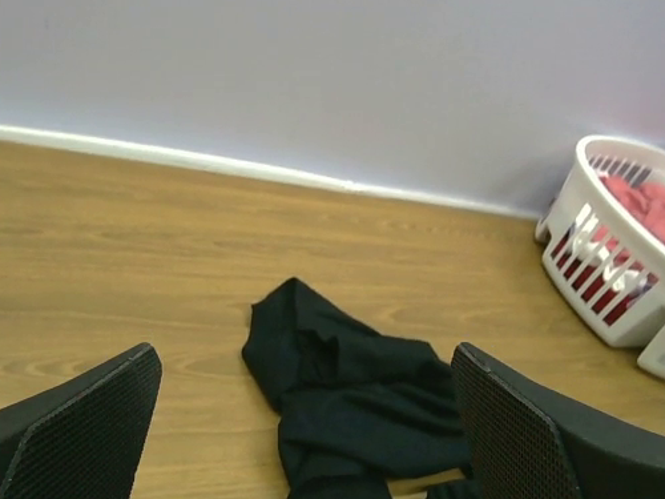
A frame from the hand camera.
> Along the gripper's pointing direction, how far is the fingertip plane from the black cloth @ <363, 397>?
139mm.
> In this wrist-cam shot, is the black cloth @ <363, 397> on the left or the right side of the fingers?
Right.
